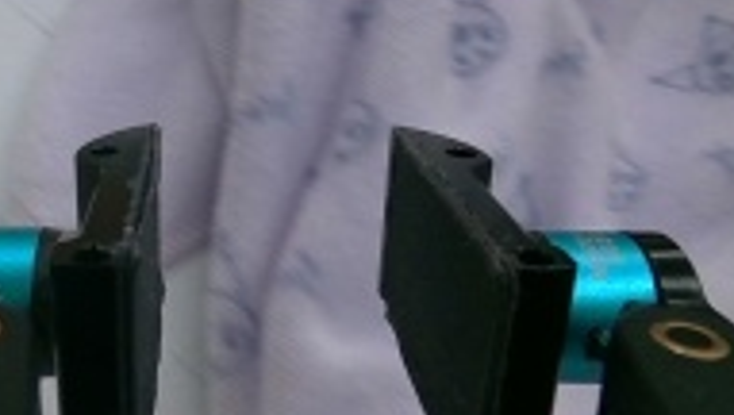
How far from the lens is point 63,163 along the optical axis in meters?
0.191

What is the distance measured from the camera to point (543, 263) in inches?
3.21

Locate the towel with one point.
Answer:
(451,24)

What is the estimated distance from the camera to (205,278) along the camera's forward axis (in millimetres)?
188

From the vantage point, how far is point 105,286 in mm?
72

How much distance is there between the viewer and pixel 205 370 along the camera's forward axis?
0.556 ft

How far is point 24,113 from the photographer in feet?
0.652

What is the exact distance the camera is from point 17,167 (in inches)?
7.35

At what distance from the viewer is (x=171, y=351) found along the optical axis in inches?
6.74
